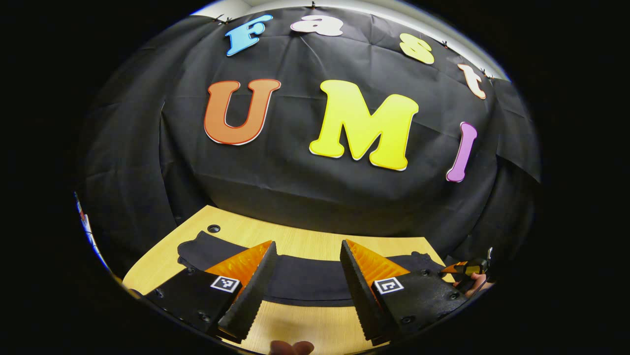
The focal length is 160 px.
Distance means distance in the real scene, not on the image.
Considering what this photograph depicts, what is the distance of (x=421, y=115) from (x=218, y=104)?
79.8cm

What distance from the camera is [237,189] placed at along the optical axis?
567 millimetres

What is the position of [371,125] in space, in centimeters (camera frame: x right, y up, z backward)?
(19.5, 21.2, -48.1)

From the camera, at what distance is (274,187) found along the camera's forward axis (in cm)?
55.9

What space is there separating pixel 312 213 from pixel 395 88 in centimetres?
64.4

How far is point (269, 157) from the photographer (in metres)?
0.53

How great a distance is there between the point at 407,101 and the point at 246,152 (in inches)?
25.11

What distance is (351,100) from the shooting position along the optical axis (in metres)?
0.46

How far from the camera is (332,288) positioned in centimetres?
34.4

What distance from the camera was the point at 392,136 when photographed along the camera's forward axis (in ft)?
1.60

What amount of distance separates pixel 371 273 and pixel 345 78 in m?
0.61

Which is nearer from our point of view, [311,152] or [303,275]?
[303,275]

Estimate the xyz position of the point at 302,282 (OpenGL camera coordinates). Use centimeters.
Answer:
(-3.1, -33.0, -36.3)

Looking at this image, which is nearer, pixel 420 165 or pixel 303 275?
pixel 303 275

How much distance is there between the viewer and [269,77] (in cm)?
46.1

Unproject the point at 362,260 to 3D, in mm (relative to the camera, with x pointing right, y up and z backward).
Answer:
(38, -70, -103)

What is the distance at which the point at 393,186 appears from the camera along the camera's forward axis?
547mm

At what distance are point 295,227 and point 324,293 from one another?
376 millimetres

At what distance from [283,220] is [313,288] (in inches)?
14.15

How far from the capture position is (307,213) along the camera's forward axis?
610 mm
